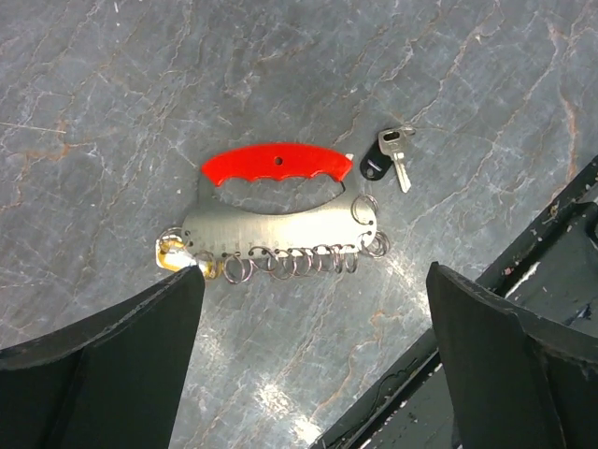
* **the small silver key at x=396, y=161 range from camera:** 328 millimetres
* **spatial distance the brassy key at x=170, y=253 to the spot at pixel x=137, y=67:** 144 millimetres
* **the brassy key at x=170, y=253 distance from viewpoint:** 310 millimetres
